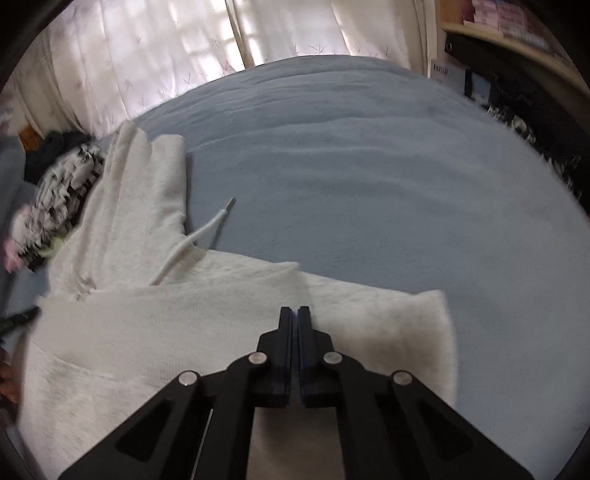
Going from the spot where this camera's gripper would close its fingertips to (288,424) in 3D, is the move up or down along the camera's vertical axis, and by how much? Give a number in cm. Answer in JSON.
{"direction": "down", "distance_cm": 4.7}

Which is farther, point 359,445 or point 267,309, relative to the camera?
point 267,309

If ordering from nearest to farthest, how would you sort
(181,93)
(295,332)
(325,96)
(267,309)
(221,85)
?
1. (295,332)
2. (267,309)
3. (325,96)
4. (221,85)
5. (181,93)

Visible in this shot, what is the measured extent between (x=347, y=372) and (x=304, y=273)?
81mm

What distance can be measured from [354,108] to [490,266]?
0.311m

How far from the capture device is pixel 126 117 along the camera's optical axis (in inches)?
30.74

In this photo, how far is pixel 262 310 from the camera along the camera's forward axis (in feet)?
0.421

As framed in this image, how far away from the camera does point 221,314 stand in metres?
0.130

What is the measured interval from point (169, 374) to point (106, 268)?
0.160 metres

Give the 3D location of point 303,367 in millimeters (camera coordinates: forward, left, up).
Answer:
(75, -3, -41)

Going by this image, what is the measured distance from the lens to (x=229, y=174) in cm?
24.1

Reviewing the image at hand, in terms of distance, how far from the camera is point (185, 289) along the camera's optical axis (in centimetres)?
14.1

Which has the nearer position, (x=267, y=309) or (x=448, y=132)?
(x=267, y=309)

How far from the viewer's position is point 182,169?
0.232 meters

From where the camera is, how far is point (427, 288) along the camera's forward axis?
13.4 cm

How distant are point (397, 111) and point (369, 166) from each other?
0.625 ft

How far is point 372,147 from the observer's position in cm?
23.6

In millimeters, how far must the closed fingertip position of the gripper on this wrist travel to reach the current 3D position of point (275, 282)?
25

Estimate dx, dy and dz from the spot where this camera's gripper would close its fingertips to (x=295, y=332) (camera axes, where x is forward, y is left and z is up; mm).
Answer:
(-25, 1, 0)

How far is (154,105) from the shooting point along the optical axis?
0.785 meters

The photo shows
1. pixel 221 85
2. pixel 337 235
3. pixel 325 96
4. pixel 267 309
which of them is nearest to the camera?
pixel 267 309

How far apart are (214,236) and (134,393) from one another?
0.142 meters

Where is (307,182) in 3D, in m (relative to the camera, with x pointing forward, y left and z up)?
(0.211, -0.011, 0.069)

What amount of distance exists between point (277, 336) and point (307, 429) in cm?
5.4

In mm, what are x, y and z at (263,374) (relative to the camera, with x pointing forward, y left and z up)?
(72, 11, -42)

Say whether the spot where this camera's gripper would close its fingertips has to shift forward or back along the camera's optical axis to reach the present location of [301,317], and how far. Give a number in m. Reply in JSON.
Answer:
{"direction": "back", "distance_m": 0.025}

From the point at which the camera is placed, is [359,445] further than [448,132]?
No
